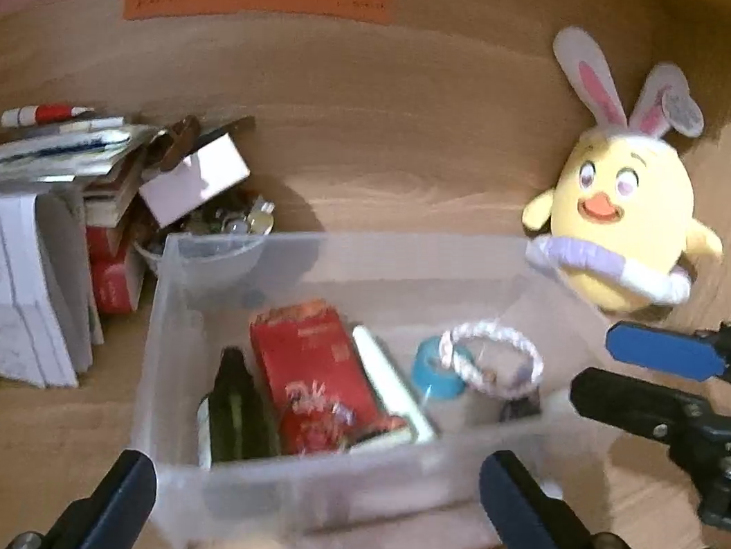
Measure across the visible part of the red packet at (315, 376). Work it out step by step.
Physical size ≈ 5.5 cm
Endpoints: (270, 390), (358, 363)
Apparent size = √((358 − 270)² + (390 − 363)²) = 92 px
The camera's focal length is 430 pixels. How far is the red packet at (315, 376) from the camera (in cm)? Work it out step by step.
Distance = focal length × physical size / apparent size = 430 × 5.5 / 92 = 25.7 cm
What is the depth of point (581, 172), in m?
0.320
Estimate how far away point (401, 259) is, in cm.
28.1
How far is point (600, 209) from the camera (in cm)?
30.3
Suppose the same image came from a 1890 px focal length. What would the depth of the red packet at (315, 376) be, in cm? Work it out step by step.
Distance = focal length × physical size / apparent size = 1890 × 5.5 / 92 = 113.0 cm
